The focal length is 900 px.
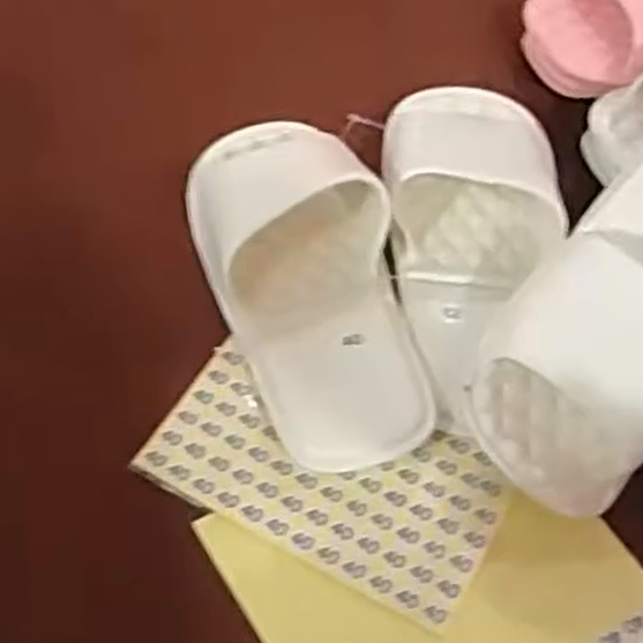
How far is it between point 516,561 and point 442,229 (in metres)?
0.196

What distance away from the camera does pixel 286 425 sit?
1.463ft

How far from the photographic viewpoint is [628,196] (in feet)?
1.609

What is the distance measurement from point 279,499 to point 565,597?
14.0 centimetres

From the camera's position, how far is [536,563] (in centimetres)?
41.4

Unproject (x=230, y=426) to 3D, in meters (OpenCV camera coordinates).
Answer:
(-0.046, 0.053, 0.449)

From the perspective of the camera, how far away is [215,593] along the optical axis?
0.400 m

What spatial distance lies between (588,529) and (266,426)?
164mm

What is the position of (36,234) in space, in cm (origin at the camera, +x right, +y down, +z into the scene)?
(-17.5, -5.2, 55.8)

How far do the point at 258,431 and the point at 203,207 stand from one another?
139 mm

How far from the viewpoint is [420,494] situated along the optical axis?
0.433 metres

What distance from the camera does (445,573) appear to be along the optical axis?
410 mm

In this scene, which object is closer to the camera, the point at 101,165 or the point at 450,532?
the point at 450,532

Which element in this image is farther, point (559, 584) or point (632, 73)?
point (632, 73)

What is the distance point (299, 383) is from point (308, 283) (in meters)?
0.062

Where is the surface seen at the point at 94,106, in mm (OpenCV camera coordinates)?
(-152, -142, 615)

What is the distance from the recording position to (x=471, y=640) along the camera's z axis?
0.391 metres

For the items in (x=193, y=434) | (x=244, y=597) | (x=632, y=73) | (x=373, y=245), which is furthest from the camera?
(x=632, y=73)

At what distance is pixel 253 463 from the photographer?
1.436 feet

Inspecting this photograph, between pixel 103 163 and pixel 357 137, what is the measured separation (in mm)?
168

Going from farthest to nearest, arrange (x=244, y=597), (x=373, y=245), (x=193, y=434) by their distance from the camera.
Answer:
1. (x=373, y=245)
2. (x=193, y=434)
3. (x=244, y=597)

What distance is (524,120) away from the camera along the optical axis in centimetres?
55.7

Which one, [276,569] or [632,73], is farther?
[632,73]
